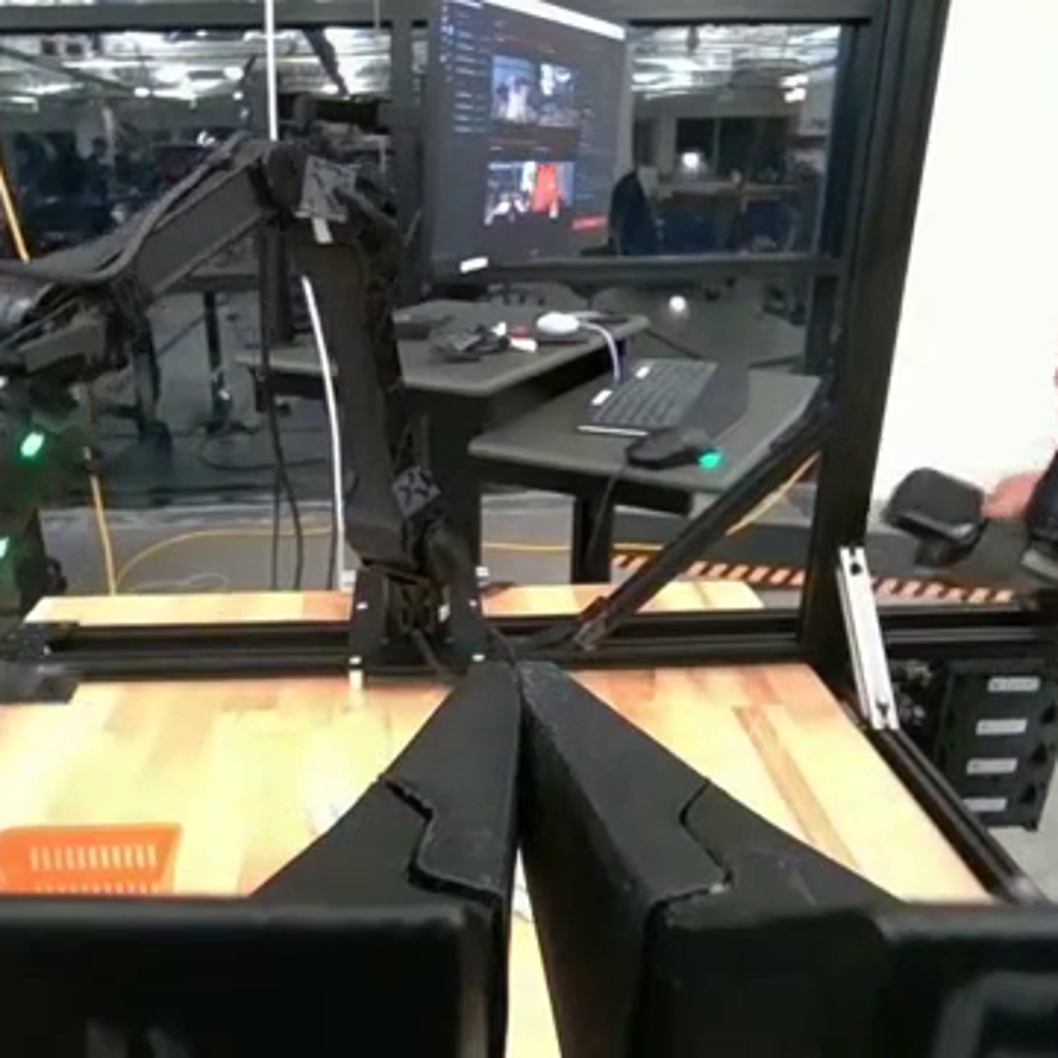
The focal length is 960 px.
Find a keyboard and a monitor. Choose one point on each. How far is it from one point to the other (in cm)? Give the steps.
Keyboard: at (645, 407), depth ≈ 127.9 cm
Monitor: at (527, 77), depth ≈ 127.7 cm
Difference across the image ≈ 47.1 cm
Depth difference = 127.9 - 127.7 = 0.2 cm
Straight-line distance = sqrt(difference across the image^2 + depth difference^2) = sqrt(47.1^2 + 0.2^2) = 47.1 cm
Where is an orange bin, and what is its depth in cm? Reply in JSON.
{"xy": [89, 862], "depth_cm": 56.3}
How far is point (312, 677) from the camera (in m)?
0.84
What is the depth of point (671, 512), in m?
1.15
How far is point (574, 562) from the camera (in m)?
1.29
